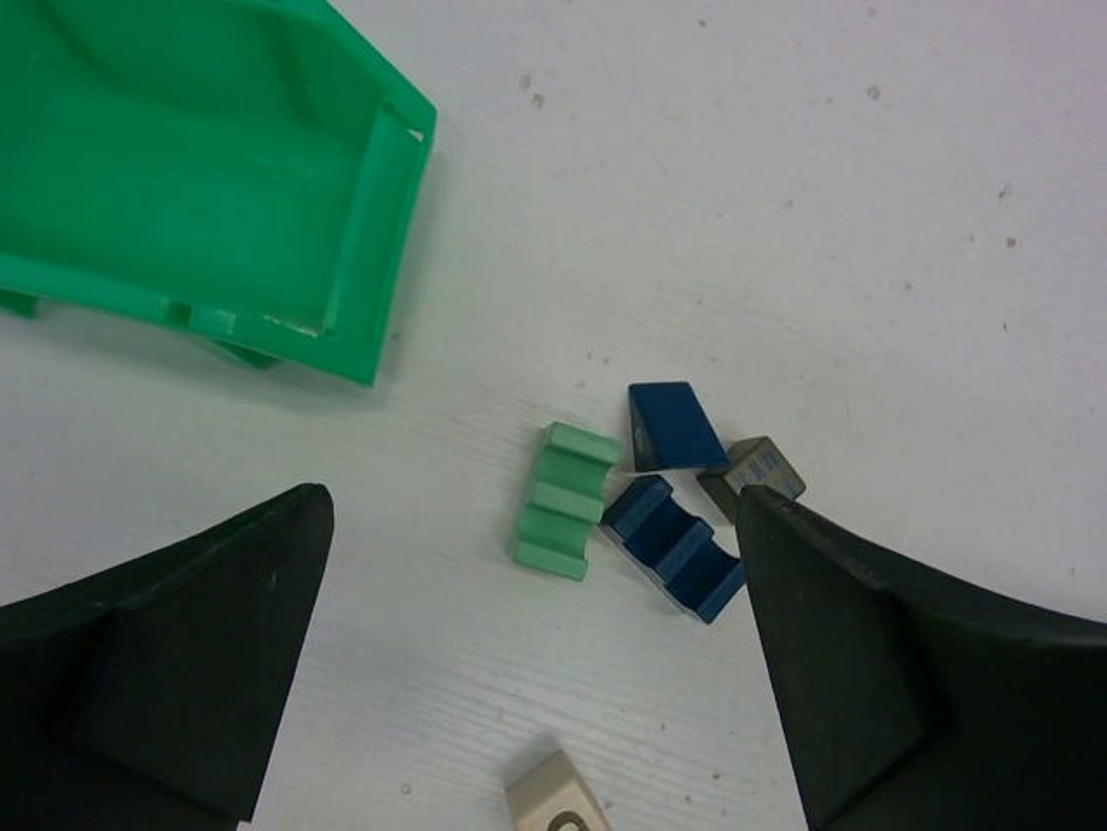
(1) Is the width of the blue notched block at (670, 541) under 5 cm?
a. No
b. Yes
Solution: b. Yes
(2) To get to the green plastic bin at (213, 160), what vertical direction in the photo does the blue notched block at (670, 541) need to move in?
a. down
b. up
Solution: b. up
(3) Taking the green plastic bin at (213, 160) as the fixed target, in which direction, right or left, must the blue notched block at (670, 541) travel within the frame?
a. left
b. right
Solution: a. left
